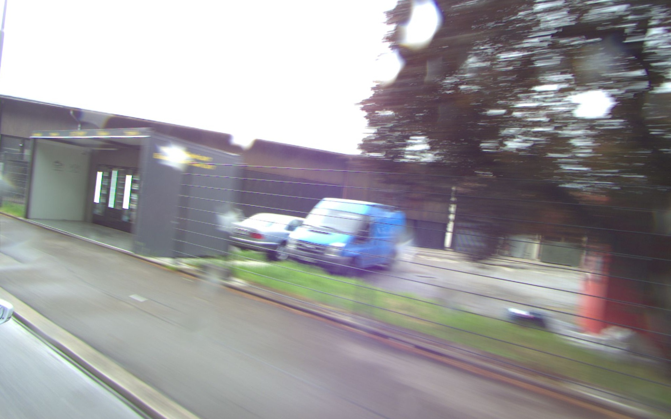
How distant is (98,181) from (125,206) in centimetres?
152

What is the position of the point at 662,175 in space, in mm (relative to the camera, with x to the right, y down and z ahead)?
(3644, -472, 3860)

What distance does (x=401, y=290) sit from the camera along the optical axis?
9288mm

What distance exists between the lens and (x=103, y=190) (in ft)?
38.9

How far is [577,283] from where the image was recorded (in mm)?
17941

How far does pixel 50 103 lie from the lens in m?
24.9

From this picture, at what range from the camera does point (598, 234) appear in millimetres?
5188

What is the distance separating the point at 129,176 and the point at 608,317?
474 inches

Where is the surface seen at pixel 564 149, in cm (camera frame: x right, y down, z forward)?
(346, -101, 525)

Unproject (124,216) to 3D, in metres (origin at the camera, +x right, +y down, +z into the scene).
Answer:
(-7.71, -0.08, 12.52)

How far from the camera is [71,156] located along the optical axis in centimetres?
1097

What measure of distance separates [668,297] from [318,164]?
882 inches

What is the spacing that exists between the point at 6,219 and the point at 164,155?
6884 millimetres

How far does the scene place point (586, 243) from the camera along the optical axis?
5.57 metres

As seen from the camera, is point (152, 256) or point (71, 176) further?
point (71, 176)

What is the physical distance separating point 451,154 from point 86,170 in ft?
39.1

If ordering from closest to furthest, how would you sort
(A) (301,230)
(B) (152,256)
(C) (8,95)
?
(B) (152,256) → (A) (301,230) → (C) (8,95)

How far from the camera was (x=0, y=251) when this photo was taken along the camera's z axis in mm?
6411

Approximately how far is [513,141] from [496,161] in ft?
5.79

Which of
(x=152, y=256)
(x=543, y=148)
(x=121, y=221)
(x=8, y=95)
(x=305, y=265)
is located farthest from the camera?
(x=8, y=95)

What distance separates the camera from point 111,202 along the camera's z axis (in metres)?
12.1

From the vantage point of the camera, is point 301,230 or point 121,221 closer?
point 301,230

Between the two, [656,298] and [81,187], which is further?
[81,187]
